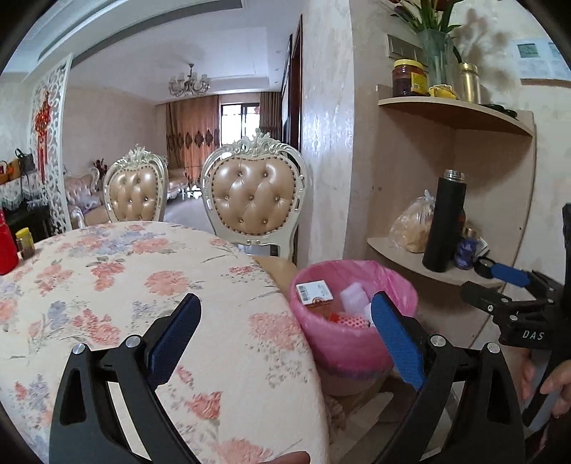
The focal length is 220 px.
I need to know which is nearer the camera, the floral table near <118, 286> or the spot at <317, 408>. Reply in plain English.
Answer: I'd say the spot at <317, 408>.
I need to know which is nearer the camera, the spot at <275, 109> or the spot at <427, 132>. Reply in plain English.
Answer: I'd say the spot at <427, 132>.
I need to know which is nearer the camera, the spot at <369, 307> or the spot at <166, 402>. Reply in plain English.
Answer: I'd say the spot at <166, 402>.
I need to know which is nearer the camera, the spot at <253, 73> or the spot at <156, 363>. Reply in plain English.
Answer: I'd say the spot at <156, 363>.
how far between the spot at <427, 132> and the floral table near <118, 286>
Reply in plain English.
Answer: About 0.851 m apart.
